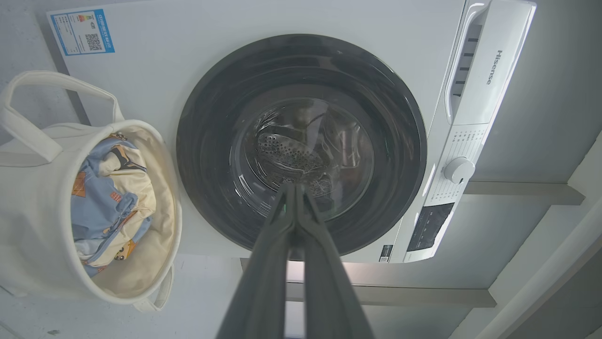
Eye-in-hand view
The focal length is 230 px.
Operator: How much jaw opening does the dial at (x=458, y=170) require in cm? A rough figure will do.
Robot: About 6 centimetres.
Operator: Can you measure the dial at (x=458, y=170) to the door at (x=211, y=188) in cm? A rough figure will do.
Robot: About 53 centimetres.
